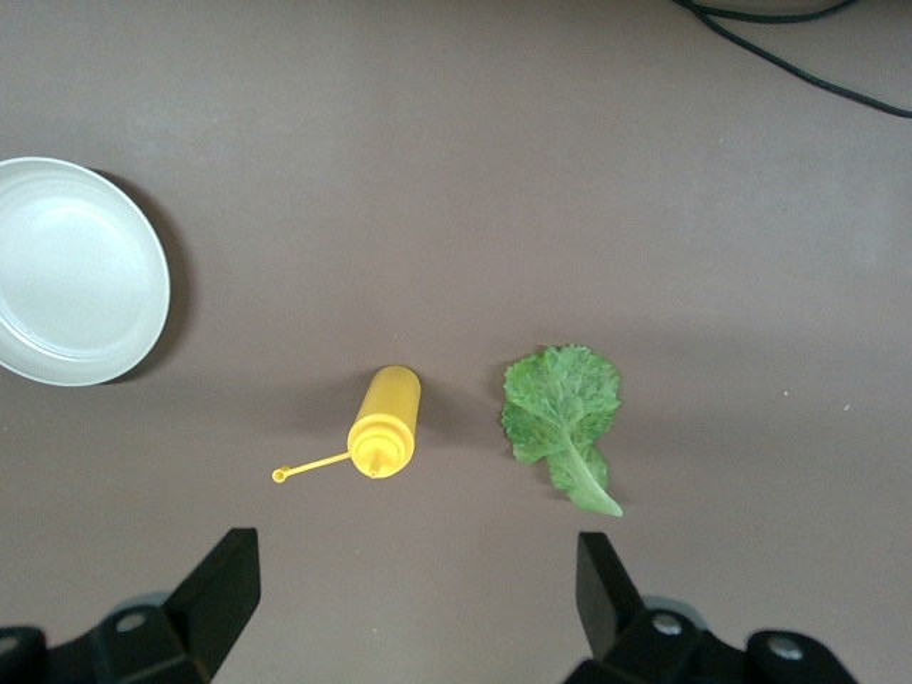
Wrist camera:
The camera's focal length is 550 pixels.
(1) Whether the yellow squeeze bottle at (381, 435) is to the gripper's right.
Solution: no
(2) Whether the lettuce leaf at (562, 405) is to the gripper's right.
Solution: yes
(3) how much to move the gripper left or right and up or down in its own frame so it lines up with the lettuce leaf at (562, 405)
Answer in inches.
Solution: right by 4.3 in, down by 1.4 in
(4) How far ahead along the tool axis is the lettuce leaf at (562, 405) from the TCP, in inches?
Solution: 13.5 in
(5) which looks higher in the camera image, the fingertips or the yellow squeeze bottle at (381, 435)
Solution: the yellow squeeze bottle at (381, 435)
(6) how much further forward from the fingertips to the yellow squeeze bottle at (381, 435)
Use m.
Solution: 0.211 m
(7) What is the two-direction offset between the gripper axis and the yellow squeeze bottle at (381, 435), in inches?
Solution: left by 1.6 in, down by 1.1 in
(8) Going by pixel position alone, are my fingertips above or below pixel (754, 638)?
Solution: above
